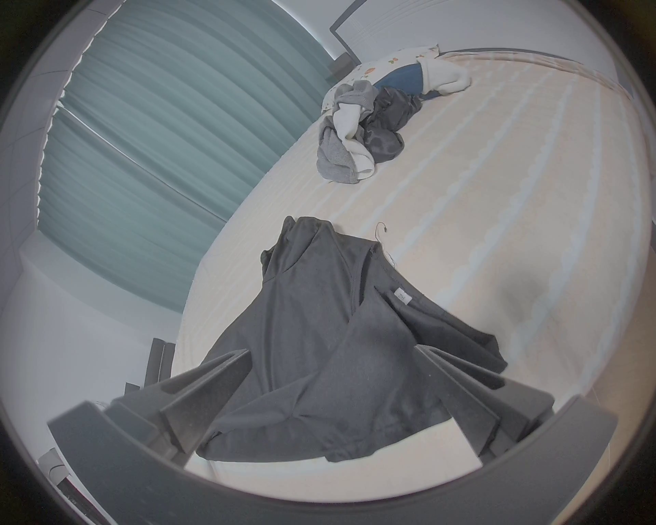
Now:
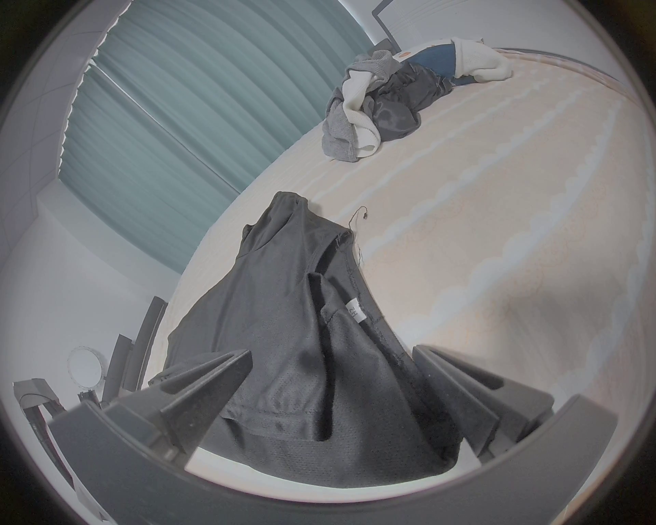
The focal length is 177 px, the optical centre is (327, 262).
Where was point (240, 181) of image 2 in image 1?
[225, 209]
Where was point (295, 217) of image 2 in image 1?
[320, 237]
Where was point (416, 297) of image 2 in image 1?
[440, 278]
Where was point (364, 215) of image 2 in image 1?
[384, 229]
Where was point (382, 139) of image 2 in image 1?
[376, 162]
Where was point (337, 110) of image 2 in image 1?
[332, 139]
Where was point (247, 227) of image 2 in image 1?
[265, 252]
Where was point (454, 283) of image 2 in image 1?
[460, 264]
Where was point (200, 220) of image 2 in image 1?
[190, 254]
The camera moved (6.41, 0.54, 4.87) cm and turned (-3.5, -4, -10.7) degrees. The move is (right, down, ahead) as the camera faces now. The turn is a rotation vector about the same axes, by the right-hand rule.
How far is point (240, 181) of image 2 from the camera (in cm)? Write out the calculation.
Same point in image 1: (225, 209)
Lens distortion: too large to triangulate
Depth by eye ≈ 143.1 cm
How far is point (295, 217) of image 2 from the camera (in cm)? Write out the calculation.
Same point in image 1: (320, 237)
Lens distortion: small
Corrected for the turn = (320, 237) rotated by (3.5, 4, 10.7) degrees = (338, 226)
Parallax in x = 338 - 295 = 43 px
Pixels from centre = 338 - 327 = 11 px
Depth = (focal length · move right - pixels from centre · move ahead) / parallax = (177 · 6.41 - 11 · 4.87) / 43 = (1134.57 - 53.57) / 43 = 1081 / 43 = 25.1 cm
